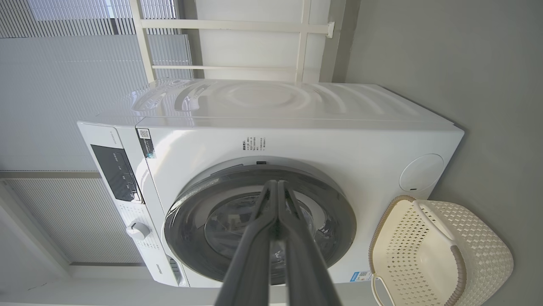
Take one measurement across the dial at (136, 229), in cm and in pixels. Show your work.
Real size ≈ 5.7 cm
Edges: (130, 222), (145, 238)
Apparent size = √((145 - 130)² + (238 - 222)²) = 22 px
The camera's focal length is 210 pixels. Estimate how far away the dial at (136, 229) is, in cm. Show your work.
Depth = focal length × real size / apparent size = 210 × 5.7 / 22 = 54.4 cm
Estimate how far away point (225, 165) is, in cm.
40.7
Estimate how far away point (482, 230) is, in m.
0.340
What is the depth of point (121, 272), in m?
1.637
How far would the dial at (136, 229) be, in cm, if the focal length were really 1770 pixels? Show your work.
Depth = focal length × real size / apparent size = 1770 × 5.7 / 22 = 458.6 cm
